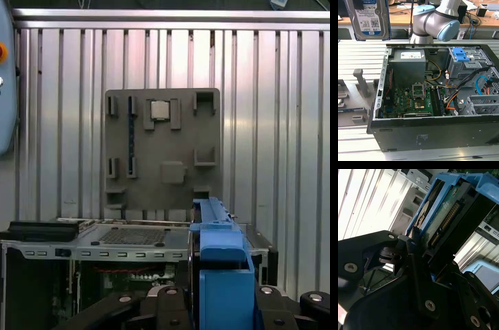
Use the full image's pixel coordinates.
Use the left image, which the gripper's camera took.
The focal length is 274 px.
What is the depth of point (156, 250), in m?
0.327
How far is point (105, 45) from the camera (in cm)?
50.4
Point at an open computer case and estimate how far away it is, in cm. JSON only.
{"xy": [115, 236], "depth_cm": 37.2}
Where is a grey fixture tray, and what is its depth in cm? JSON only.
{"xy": [164, 151], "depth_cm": 49.3}
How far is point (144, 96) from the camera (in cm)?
49.1
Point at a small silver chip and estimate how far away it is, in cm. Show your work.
Position in the image: (160, 109)
Opposite edges: (160, 100), (160, 120)
Apparent size = 120 − 100 = 20 px
Physical size ≈ 3.5 cm
Depth = focal length × physical size / apparent size = 274 × 3.5 / 20 = 48.0 cm
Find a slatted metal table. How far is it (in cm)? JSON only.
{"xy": [308, 137], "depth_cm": 49.9}
